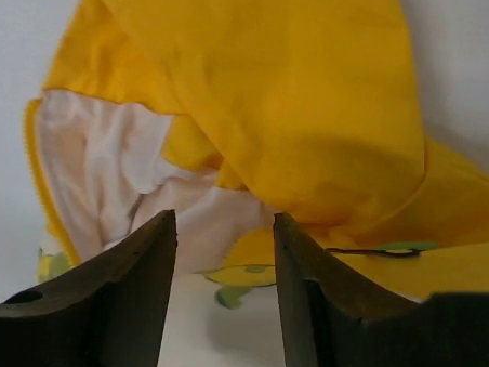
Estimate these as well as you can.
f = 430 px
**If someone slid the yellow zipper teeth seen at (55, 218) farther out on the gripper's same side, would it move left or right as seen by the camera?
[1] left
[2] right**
1

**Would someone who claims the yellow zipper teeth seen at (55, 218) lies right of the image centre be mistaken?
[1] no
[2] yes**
2

